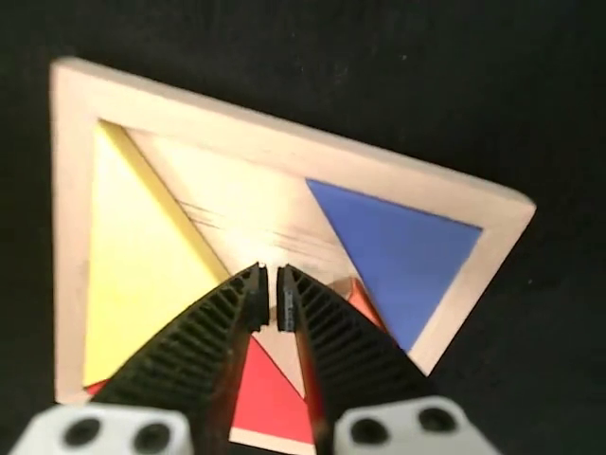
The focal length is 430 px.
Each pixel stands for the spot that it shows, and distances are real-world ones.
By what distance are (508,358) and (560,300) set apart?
0.027 m

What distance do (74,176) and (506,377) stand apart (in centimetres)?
15.4

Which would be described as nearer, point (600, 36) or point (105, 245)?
point (600, 36)

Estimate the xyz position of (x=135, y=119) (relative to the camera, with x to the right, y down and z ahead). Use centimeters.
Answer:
(-4.0, -2.5, 10.7)

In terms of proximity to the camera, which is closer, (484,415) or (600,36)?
(600,36)

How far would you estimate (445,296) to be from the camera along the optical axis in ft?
0.427

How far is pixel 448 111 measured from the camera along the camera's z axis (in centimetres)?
10.8

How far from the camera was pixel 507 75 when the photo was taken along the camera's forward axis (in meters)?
0.103

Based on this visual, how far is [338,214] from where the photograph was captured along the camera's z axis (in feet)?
0.387

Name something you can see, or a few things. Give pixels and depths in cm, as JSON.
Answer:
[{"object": "square wooden tray", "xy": [285, 144], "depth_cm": 10.9}, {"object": "yellow triangle", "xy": [132, 276], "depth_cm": 13.0}, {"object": "red triangle", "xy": [274, 394], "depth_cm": 15.2}, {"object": "dark blue triangle", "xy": [398, 246], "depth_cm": 12.2}]

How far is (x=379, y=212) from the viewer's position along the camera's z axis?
117 millimetres

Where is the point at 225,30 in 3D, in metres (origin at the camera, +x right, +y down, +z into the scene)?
(-0.017, -0.044, 0.100)

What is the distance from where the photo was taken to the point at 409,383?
87 millimetres

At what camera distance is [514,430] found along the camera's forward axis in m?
0.168

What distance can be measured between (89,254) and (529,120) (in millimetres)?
126

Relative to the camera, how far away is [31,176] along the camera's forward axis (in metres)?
0.121

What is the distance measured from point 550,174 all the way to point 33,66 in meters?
0.135

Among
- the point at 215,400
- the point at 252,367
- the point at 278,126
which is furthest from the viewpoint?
the point at 252,367
